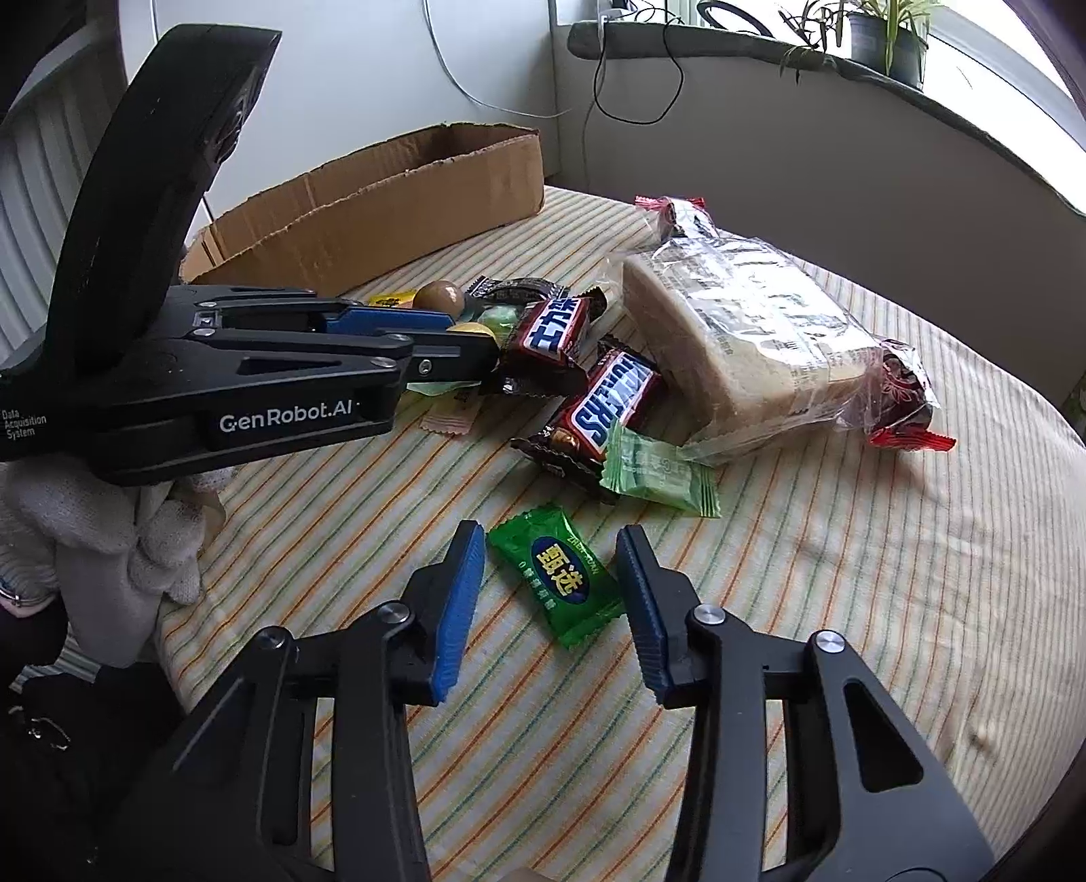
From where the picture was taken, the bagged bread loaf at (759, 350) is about 13cm away.
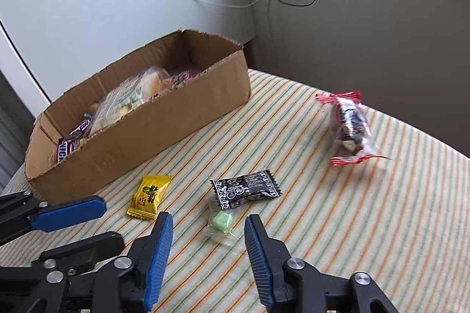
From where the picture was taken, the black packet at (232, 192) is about 17cm away.
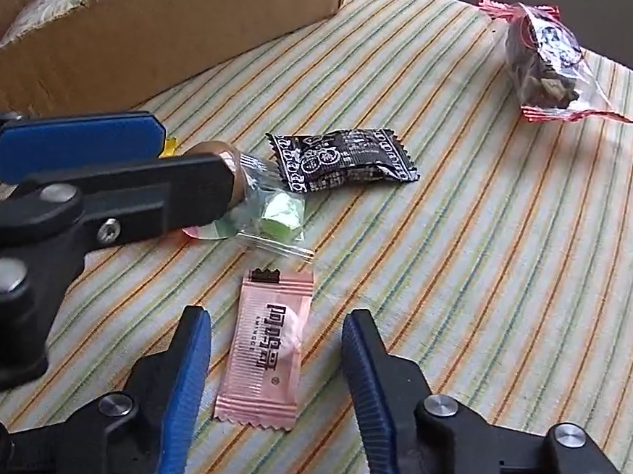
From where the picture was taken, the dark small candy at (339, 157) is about 15cm away.
